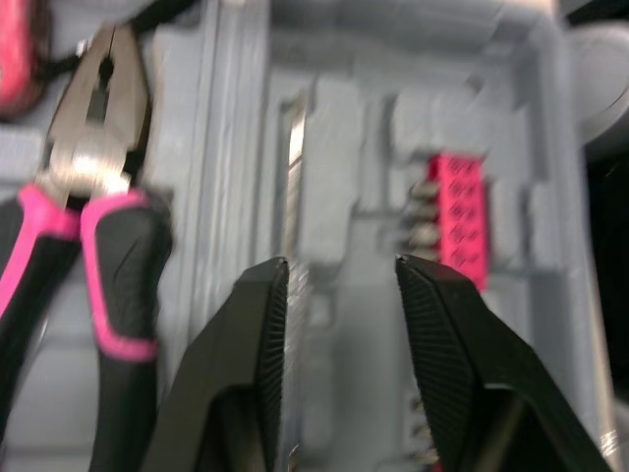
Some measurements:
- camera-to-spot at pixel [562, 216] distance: 130 mm
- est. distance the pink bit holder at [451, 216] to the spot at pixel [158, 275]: 92 mm
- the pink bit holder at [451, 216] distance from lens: 125 mm
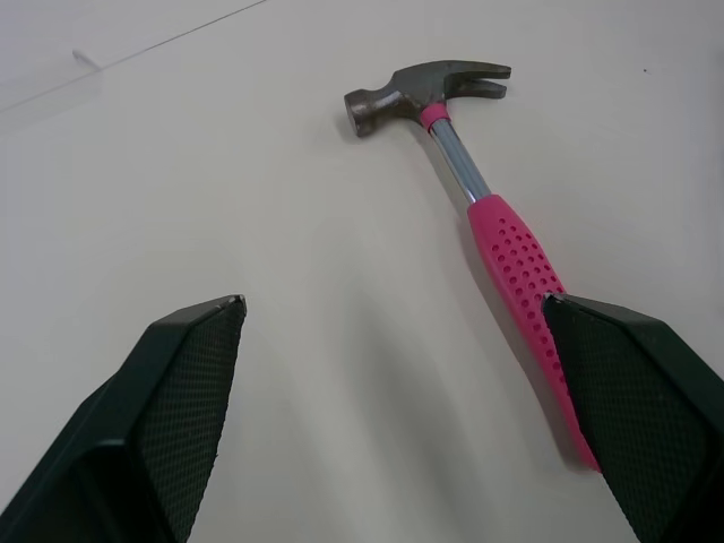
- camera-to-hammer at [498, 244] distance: 163 mm
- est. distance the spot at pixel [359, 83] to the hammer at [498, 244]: 111 mm
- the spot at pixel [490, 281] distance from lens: 173 mm
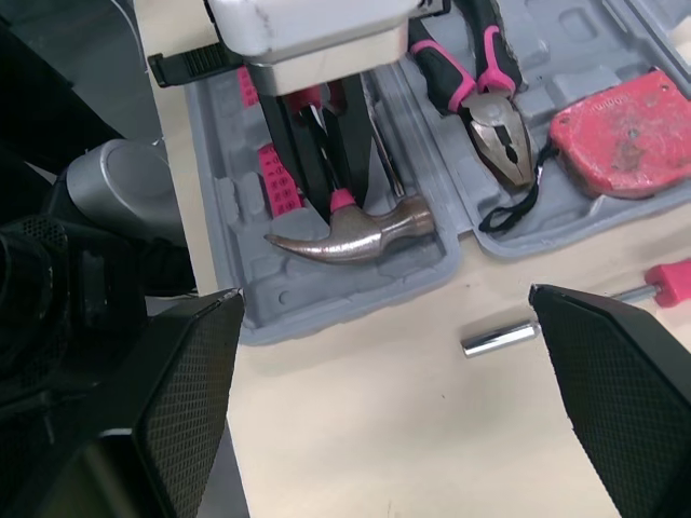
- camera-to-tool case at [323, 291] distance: 216 mm
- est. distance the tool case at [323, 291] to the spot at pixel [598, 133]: 149 mm
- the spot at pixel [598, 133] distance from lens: 191 mm
